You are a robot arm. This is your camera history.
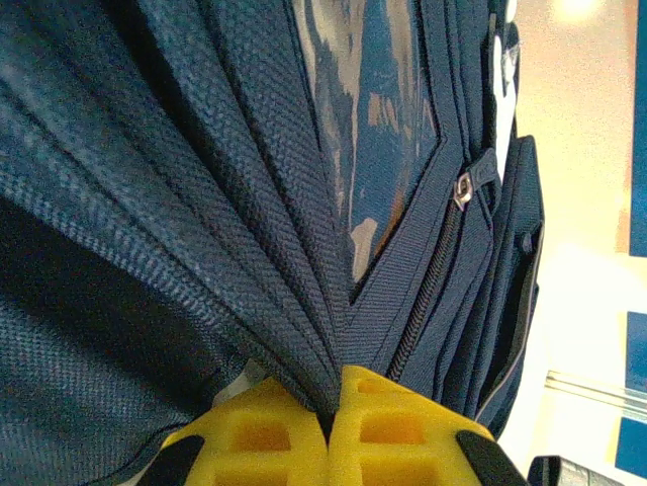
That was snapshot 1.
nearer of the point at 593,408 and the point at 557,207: The point at 557,207
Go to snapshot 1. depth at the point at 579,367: 77.0 centimeters
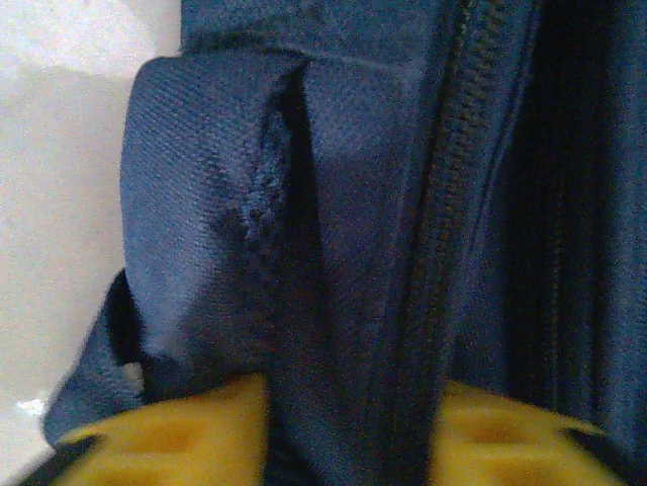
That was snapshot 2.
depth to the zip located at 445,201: 7.5 centimeters
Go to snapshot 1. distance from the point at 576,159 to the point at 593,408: 58.1 centimeters
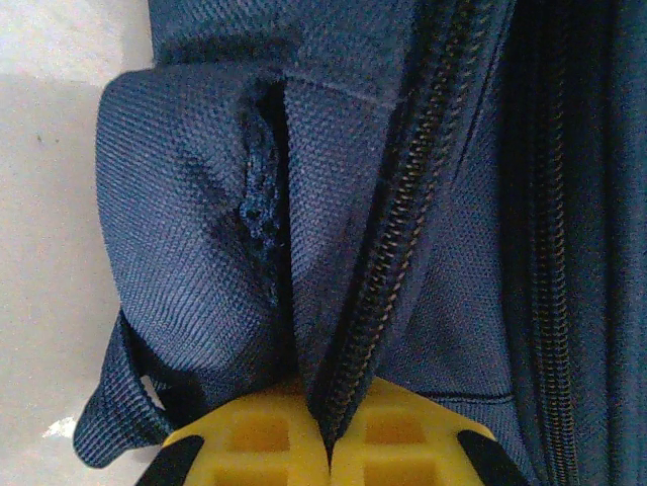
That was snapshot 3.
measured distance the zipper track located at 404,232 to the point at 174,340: 4.8 centimeters
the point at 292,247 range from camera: 6.7 centimeters
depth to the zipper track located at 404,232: 5.9 centimeters
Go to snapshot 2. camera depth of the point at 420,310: 7.7 centimeters
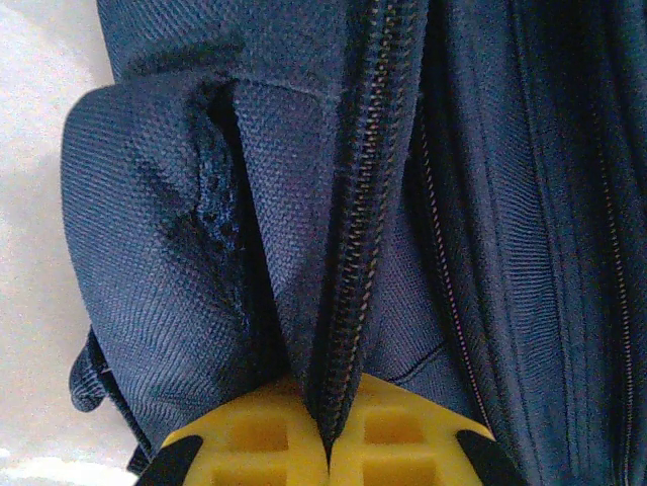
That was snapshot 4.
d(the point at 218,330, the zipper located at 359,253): 3.1 centimeters
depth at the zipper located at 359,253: 6.6 centimeters
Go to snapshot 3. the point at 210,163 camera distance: 6.2 centimeters
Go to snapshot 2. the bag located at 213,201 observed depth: 7.4 centimeters
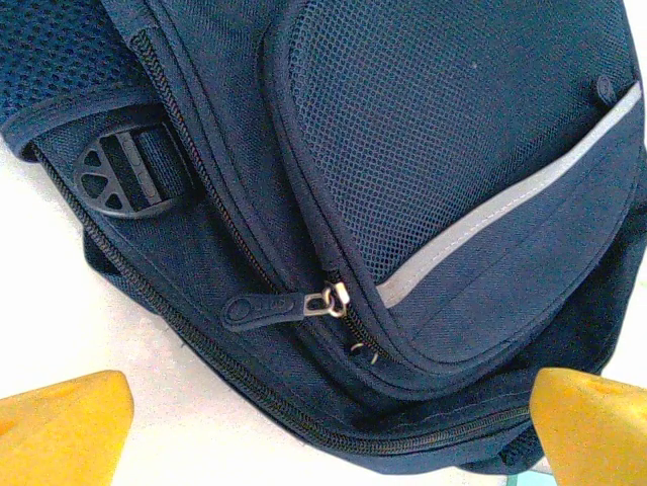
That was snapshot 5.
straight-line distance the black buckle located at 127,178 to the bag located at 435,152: 11.2 centimeters
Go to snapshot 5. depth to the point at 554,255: 18.8 centimeters
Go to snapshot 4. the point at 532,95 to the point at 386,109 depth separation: 4.5 centimeters
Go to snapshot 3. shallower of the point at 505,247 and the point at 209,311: The point at 209,311
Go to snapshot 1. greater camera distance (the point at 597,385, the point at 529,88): The point at 597,385
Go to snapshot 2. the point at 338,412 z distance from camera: 8.2 centimeters
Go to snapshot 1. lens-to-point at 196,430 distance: 6.5 centimeters
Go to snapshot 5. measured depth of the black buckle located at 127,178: 13.5 centimeters
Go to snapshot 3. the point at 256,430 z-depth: 7.0 centimeters
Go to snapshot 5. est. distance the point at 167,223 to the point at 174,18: 6.5 centimeters
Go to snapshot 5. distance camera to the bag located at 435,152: 15.2 centimeters
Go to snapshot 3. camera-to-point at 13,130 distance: 7.0 centimeters
